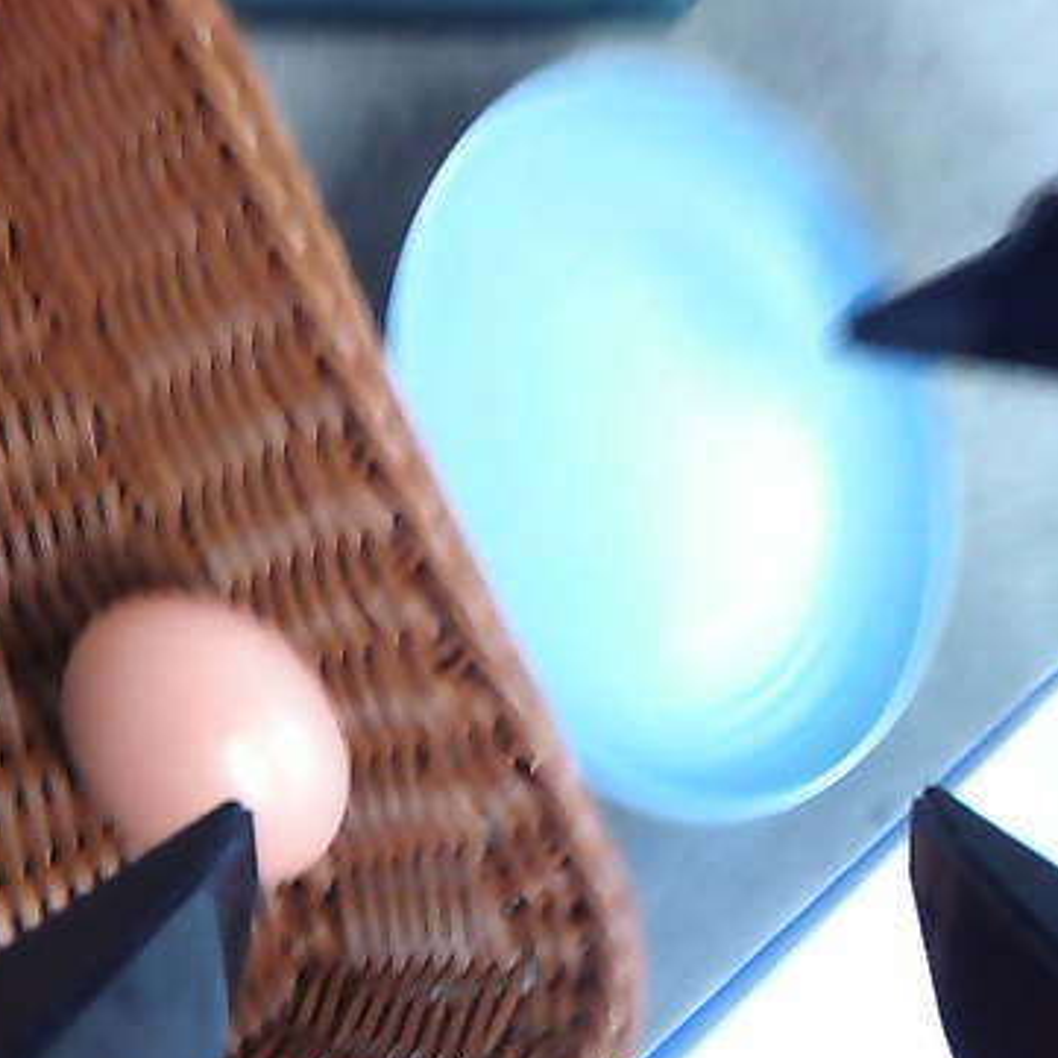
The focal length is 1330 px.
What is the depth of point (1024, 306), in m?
0.360
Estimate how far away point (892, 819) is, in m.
0.429
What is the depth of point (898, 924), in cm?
41.2
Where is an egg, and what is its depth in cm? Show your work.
Pixel: (206, 731)
Endpoints: (63, 694), (350, 778)
Span in pixels = sqrt((350 - 63)^2 + (778 - 694)^2) = 299 px
True span: about 5.3 cm
Distance from the camera = focal length * true span / span in pixels = 1330 * 5.3 / 299 = 23.6 cm
